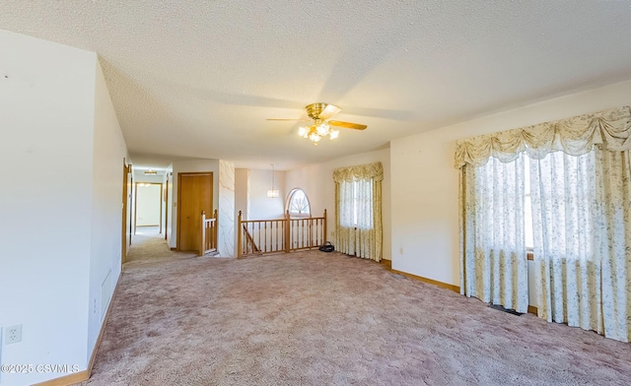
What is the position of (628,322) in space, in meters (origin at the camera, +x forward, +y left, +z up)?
(2.32, -2.81, -1.16)

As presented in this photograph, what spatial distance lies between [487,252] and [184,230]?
265 inches

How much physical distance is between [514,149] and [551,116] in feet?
1.52

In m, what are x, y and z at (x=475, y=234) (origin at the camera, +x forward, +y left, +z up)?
(3.42, -2.12, -0.55)

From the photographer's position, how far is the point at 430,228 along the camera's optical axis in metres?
4.05

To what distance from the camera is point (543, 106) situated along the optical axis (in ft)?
9.59

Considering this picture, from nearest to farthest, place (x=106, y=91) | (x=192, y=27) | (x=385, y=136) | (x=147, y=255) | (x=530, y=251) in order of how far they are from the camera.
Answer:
1. (x=192, y=27)
2. (x=106, y=91)
3. (x=530, y=251)
4. (x=385, y=136)
5. (x=147, y=255)

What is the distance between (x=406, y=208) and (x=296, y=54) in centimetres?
327

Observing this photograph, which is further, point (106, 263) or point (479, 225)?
point (479, 225)

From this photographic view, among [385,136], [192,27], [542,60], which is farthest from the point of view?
[385,136]

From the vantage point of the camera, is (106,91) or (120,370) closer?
(120,370)

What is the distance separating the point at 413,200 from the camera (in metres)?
4.31

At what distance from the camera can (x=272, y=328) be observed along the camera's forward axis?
2.60 meters

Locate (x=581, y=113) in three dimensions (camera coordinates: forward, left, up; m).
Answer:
(2.68, -2.75, 0.82)

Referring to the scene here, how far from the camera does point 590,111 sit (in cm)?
263

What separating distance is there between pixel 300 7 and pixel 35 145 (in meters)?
1.96

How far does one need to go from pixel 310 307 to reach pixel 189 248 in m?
5.00

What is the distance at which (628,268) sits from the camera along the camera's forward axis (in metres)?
2.35

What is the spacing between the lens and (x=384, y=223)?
5383 mm

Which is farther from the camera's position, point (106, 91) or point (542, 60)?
point (106, 91)

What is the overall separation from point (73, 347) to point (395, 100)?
11.5 feet

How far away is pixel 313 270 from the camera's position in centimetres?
483

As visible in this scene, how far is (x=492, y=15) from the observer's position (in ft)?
5.16
